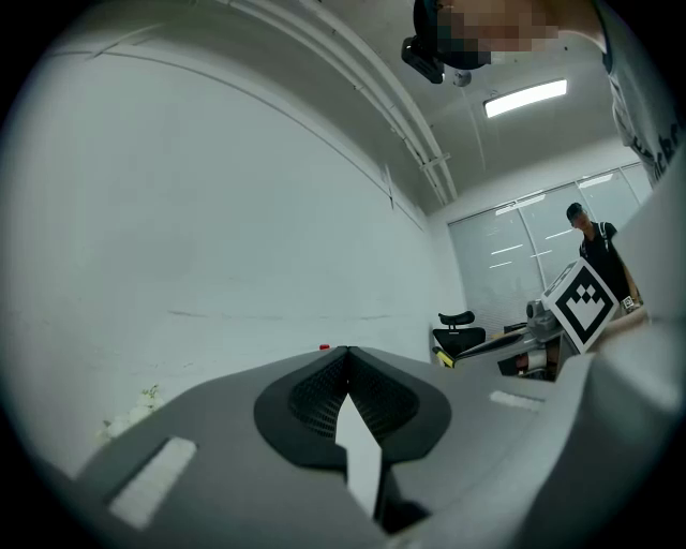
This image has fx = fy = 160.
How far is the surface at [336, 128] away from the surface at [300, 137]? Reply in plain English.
Straight-line distance, the surface at [336, 128] to the surface at [300, 137]: 0.627 meters.

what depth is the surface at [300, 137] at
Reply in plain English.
The distance from the camera to the surface at [300, 137] is 0.721 meters.

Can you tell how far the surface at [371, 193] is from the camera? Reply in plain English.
The z-distance from the camera to the surface at [371, 193] is 1.134 meters.

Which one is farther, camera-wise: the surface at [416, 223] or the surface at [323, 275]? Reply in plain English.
Comparing the surface at [416, 223] with the surface at [323, 275], the object at greater depth is the surface at [416, 223].

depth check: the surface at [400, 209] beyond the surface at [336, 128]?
yes

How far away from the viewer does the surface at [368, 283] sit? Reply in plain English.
From the lens, the surface at [368, 283] is about 0.851 meters away.

